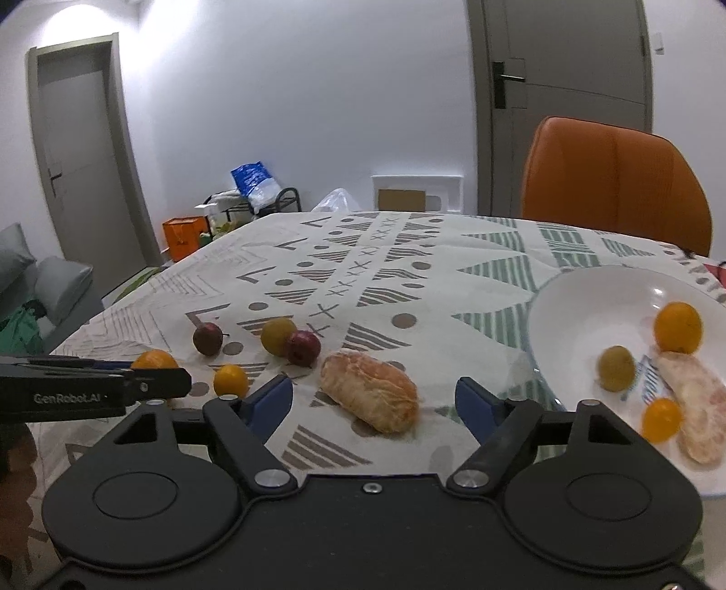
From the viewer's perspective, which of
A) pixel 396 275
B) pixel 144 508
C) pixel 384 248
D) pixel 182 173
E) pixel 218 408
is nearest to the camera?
pixel 144 508

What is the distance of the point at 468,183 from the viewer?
1.547 m

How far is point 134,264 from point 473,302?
287.8 cm

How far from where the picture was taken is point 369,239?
0.404 meters

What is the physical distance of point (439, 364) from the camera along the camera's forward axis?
0.702ft

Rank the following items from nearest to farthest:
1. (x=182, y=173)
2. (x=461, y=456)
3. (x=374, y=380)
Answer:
(x=461, y=456) < (x=374, y=380) < (x=182, y=173)

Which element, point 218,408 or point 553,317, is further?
point 553,317

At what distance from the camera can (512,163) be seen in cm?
141.6

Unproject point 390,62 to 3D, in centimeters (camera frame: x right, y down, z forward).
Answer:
(8.7, -115.2, 135.2)

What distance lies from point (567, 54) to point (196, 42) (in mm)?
2198

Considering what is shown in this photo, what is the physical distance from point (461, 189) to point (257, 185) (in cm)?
112.0

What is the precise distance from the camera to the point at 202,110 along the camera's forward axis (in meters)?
1.799

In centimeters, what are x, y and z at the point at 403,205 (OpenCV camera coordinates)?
(15.4, -47.7, 166.6)

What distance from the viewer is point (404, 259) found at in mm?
343

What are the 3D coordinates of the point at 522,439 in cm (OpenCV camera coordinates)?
(3.5, 3.2, 6.8)

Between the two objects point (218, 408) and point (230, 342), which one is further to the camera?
point (230, 342)

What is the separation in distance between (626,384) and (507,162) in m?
1.523

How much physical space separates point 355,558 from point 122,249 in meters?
2.938

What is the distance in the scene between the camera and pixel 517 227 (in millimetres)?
407

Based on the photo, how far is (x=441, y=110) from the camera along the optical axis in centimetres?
140.9

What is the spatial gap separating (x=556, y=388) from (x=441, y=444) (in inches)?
2.57

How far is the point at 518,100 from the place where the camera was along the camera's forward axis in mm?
1248

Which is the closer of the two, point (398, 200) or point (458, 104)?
point (458, 104)
